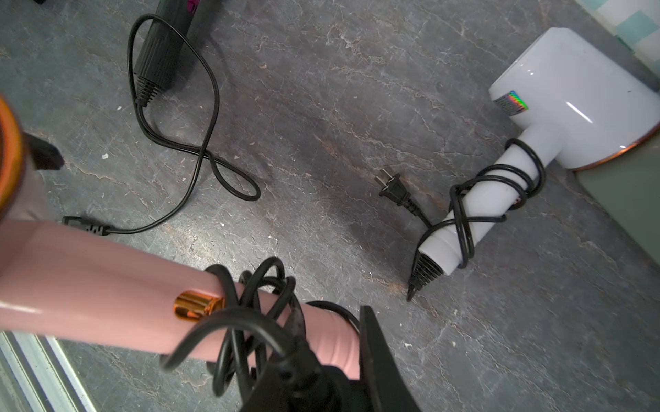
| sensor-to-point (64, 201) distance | 281 mm |
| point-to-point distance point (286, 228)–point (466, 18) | 320 mm |
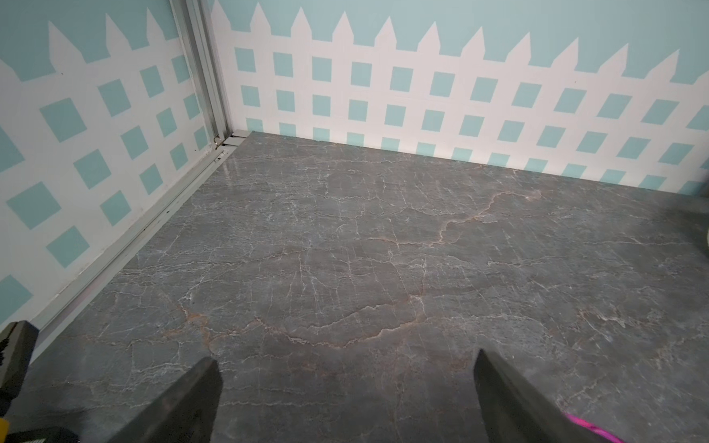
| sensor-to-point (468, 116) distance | 417 mm |
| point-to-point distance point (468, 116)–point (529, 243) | 209 mm |
